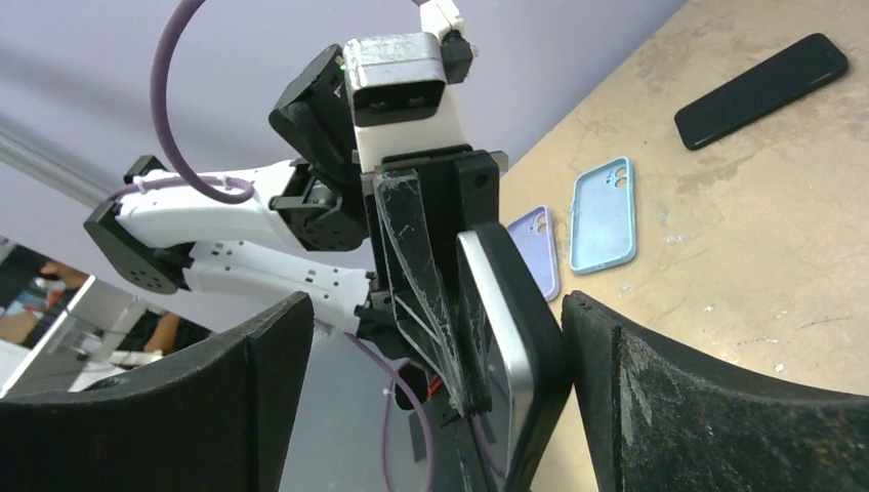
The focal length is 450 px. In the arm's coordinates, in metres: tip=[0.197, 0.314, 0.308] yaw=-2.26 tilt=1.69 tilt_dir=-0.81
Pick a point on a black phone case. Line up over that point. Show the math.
Black phone case: at (541, 343)
Going straight down, the gripper lands: below the picture
Offset right in the picture ≈ 0.029 m
Offset up in the picture ≈ -0.028 m, after correcting for the viewing angle (in raw pixels, the point is above the landing spot)
Picture right, in the arm's axes = (cos(yaw), sin(yaw)) = (cos(-2.26), sin(-2.26)) = (-0.636, -0.772)
Picture up, in the arm's axes = (-sin(yaw), cos(yaw)) = (0.772, -0.636)
Move = offset right × picture right + offset up × picture up = 0.029 × (-0.636, -0.772) + (-0.028) × (0.772, -0.636) = (-0.040, -0.005) m
Goal = tip + move = (0.197, 0.314) + (-0.040, -0.005) = (0.157, 0.309) m
Distance to move = √((-0.040)² + (-0.005)²) = 0.040 m
Lined up before the move (within 0.02 m)? 0.040 ≥ 0.02, so no
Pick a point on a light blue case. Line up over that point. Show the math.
Light blue case: at (602, 214)
Going straight down, the gripper lands: below the picture
Offset right in the picture ≈ -0.002 m
Offset up in the picture ≈ 0.322 m
Picture right, in the arm's axes = (cos(yaw), sin(yaw)) = (cos(-2.26), sin(-2.26)) = (-0.636, -0.772)
Picture up, in the arm's axes = (-sin(yaw), cos(yaw)) = (0.772, -0.636)
Move = offset right × picture right + offset up × picture up = -0.002 × (-0.636, -0.772) + 0.322 × (0.772, -0.636) = (0.250, -0.203) m
Goal = tip + move = (0.197, 0.314) + (0.250, -0.203) = (0.447, 0.111) m
Distance to move = √(0.250² + (-0.203)²) = 0.322 m
Lined up before the move (within 0.02 m)? 0.322 ≥ 0.02, so no
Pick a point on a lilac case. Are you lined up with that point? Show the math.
Lilac case: at (538, 256)
Going straight down, the gripper lands: below the picture
Offset right in the picture ≈ -0.095 m
Offset up in the picture ≈ 0.318 m
Picture right, in the arm's axes = (cos(yaw), sin(yaw)) = (cos(-2.26), sin(-2.26)) = (-0.636, -0.772)
Picture up, in the arm's axes = (-sin(yaw), cos(yaw)) = (0.772, -0.636)
Move = offset right × picture right + offset up × picture up = -0.095 × (-0.636, -0.772) + 0.318 × (0.772, -0.636) = (0.306, -0.129) m
Goal = tip + move = (0.197, 0.314) + (0.306, -0.129) = (0.503, 0.185) m
Distance to move = √(0.306² + (-0.129)²) = 0.332 m
Lined up (within 0.02 m)? 0.332 ≥ 0.02, so no
